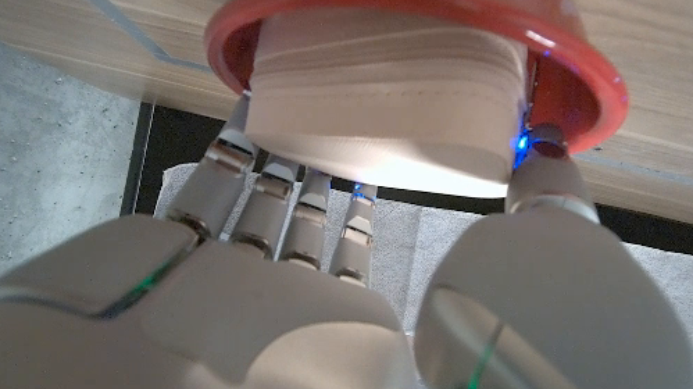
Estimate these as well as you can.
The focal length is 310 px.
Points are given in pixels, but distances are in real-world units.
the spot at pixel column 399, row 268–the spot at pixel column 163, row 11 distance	17.3 inches.
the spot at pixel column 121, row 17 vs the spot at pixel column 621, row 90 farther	The spot at pixel column 121, row 17.
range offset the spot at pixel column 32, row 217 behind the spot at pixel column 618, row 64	12.0 inches.
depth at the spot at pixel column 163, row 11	8.2 inches.
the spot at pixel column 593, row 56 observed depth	2.7 inches.
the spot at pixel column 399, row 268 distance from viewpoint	20.3 inches.
